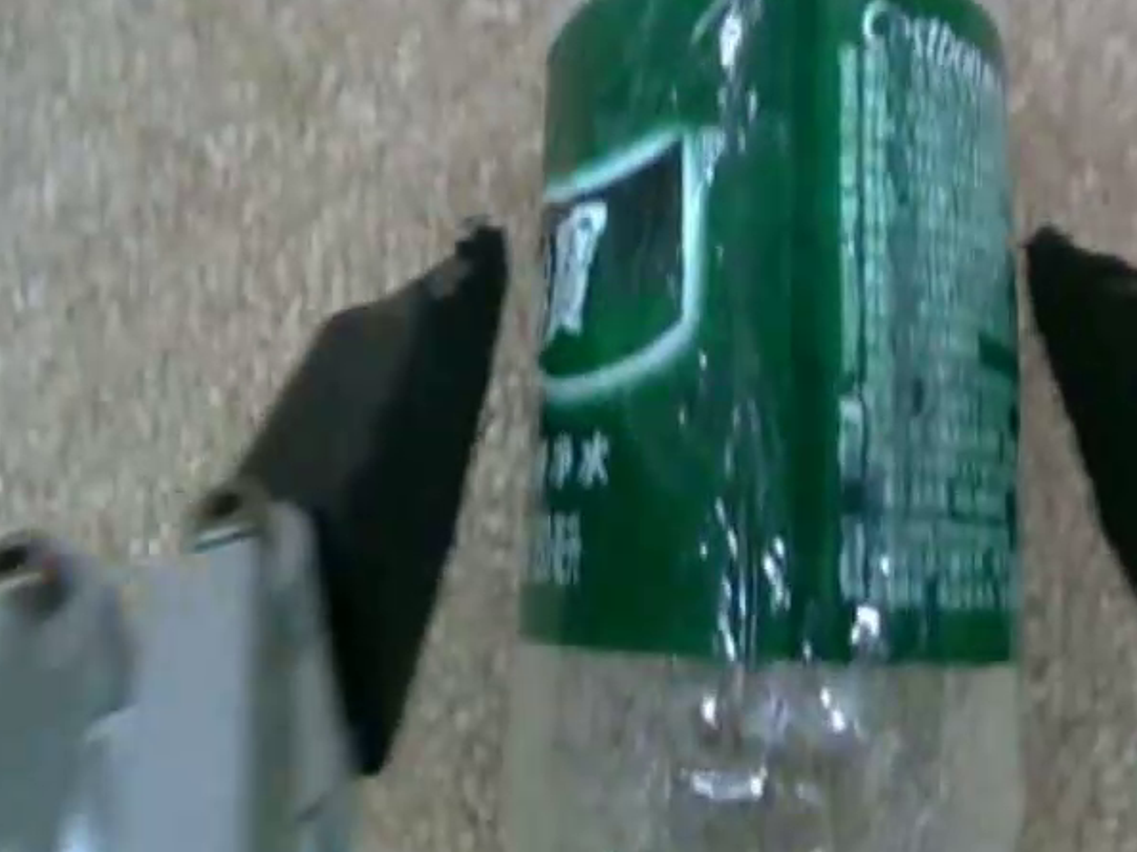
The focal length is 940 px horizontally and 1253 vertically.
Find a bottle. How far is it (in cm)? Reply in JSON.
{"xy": [767, 702], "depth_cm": 9.1}
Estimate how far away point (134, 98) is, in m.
0.156
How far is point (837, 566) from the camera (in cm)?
9.1
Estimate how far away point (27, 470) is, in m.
0.151
